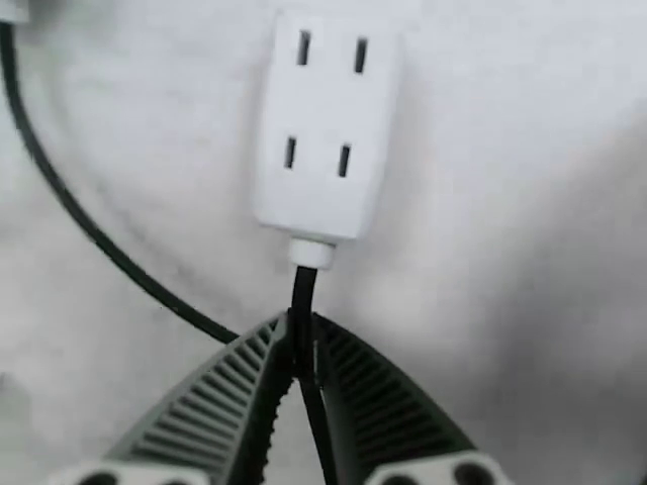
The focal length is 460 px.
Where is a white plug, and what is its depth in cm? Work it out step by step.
Pixel: (334, 75)
Opposite edges: (260, 130), (387, 151)
Size in pixels = √((387 − 260)² + (151 − 130)²) = 129 px
True size ≈ 2.9 cm
Distance from the camera = focal length × true size ÷ size in pixels = 460 × 2.9 ÷ 129 = 10.3 cm
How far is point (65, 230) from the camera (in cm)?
14.6
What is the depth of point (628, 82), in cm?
12.4
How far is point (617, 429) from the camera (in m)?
0.175
